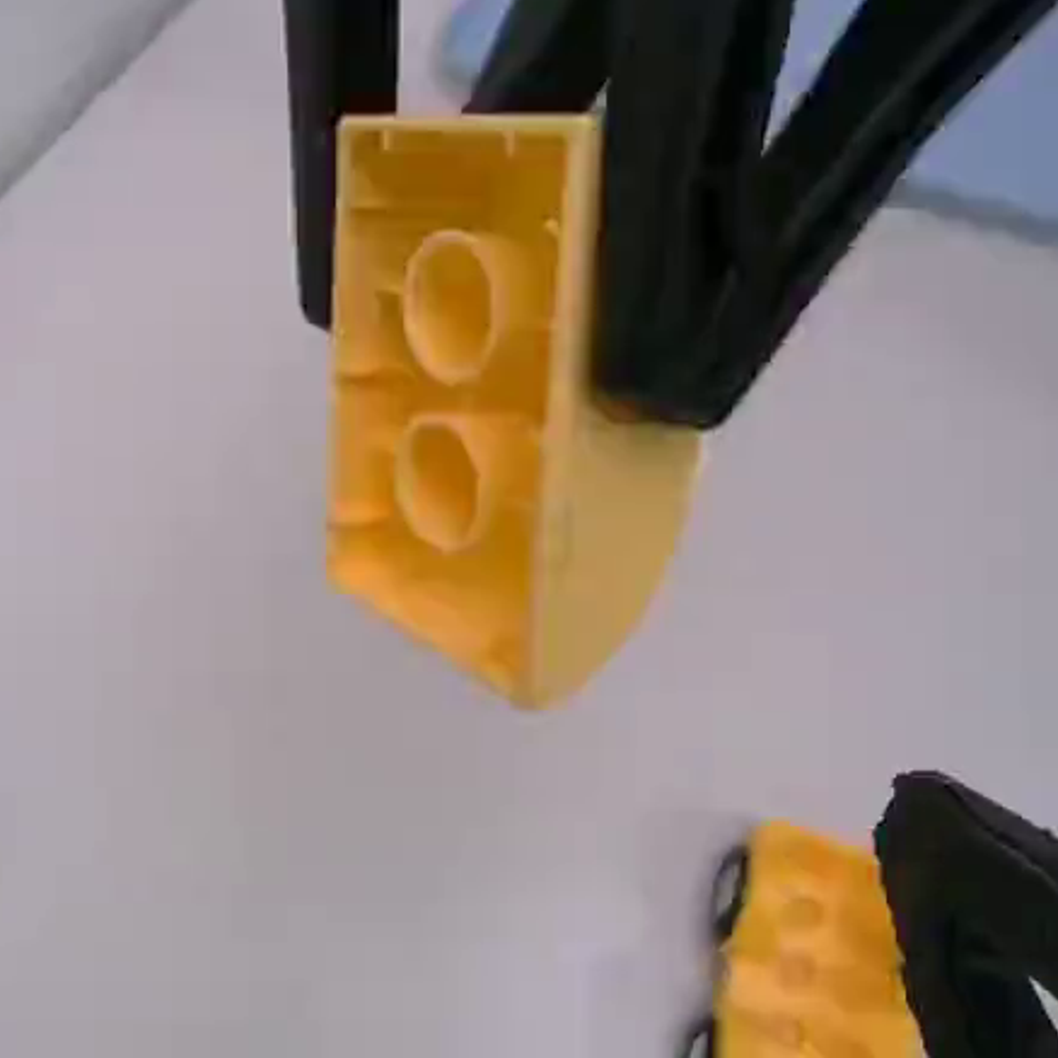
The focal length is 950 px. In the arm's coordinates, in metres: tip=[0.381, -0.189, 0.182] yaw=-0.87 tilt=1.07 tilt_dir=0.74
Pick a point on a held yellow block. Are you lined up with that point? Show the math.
Held yellow block: at (452, 397)
Spot straight below the gripper: (481, 1037)
Gap right in the picture ≈ 0.005 m, after correcting for the viewing angle (in raw pixels, the point is left of the landing spot)
Gap up in the picture ≈ 0.029 m
Picture right, in the arm's axes = (cos(yaw), sin(yaw)) = (cos(-0.87), sin(-0.87)) = (0.645, -0.764)
Picture up, in the arm's axes = (-sin(yaw), cos(yaw)) = (0.764, 0.645)
Move = gap right × picture right + gap up × picture up = 0.005 × (0.645, -0.764) + 0.029 × (0.764, 0.645) = (0.025, 0.015) m
New position = tip + move = (0.381, -0.189) + (0.025, 0.015) = (0.406, -0.174) m
Length of the move = √(0.025² + 0.015²) = 0.029 m
Lined up (within 0.02 m)? 0.029 ≥ 0.02, so no
